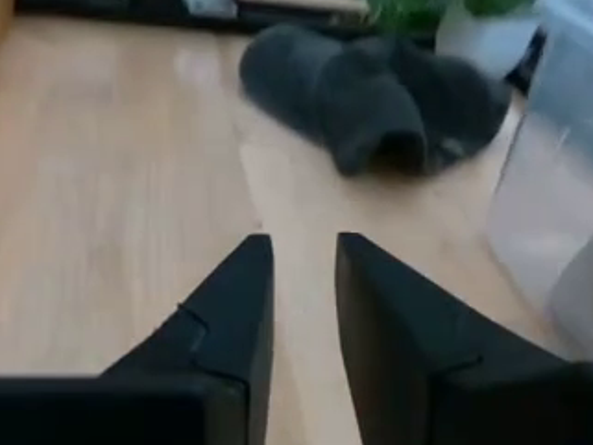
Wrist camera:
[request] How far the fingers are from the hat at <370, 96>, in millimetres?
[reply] 326 mm
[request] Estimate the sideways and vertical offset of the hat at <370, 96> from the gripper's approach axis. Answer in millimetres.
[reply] right: 83 mm, down: 53 mm
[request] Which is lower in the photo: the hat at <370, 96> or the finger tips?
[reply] the finger tips
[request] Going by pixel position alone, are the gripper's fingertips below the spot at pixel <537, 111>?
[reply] yes
